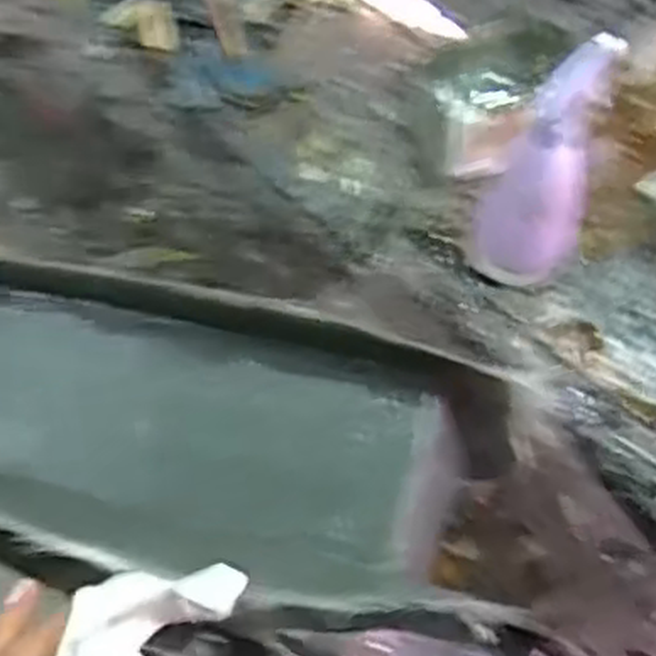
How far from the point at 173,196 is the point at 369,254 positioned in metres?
0.894

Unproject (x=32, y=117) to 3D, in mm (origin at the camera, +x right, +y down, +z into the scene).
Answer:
(-526, -377, 1763)

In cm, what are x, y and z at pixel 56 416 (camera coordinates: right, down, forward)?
(-18.6, 6.2, 66.9)

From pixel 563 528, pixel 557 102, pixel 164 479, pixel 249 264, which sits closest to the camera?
pixel 164 479

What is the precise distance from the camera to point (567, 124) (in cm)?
72.6

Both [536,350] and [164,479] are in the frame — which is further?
[536,350]

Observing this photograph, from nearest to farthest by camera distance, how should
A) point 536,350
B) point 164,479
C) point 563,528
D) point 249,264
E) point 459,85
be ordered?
1. point 164,479
2. point 536,350
3. point 459,85
4. point 563,528
5. point 249,264

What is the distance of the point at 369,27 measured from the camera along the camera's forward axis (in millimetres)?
974

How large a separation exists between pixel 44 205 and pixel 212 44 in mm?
928

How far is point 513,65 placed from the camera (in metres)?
0.920

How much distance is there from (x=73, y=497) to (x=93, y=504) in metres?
0.015

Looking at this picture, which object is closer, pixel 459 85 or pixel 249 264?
pixel 459 85

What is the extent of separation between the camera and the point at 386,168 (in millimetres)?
938

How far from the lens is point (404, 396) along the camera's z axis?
59.3 centimetres

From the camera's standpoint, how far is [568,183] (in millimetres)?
749

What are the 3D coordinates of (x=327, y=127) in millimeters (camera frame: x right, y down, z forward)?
(0, -198, 946)

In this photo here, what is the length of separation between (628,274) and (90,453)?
0.489 m

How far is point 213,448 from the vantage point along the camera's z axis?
641 mm

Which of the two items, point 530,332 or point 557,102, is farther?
point 530,332

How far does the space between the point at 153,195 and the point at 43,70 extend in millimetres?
412

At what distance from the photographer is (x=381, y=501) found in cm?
59.3

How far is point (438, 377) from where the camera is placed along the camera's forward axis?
0.597 m

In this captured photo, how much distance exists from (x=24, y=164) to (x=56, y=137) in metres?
0.083
